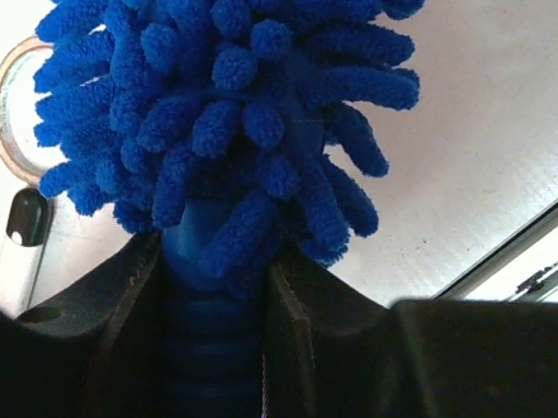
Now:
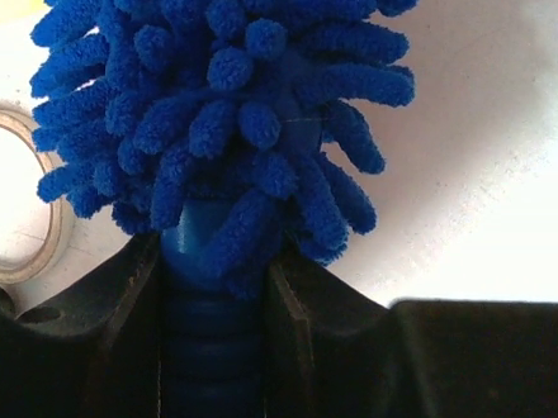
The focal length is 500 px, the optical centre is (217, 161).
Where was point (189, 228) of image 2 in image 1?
moved
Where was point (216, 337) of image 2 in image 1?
moved
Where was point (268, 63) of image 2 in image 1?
moved
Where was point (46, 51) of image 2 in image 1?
out of view
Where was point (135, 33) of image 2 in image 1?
moved
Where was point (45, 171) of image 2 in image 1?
hidden
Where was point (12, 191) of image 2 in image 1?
hidden
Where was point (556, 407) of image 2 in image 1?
on the gripper
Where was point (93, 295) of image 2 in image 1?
on the gripper
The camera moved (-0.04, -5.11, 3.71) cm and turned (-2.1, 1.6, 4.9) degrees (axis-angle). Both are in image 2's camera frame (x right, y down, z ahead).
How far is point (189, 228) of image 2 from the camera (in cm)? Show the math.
Match in image 1: it moved, so can't triangulate
Depth ≈ 10.4 cm
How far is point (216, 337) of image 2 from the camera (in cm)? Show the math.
Match in image 1: it moved, so can't triangulate
Depth ≈ 10.4 cm
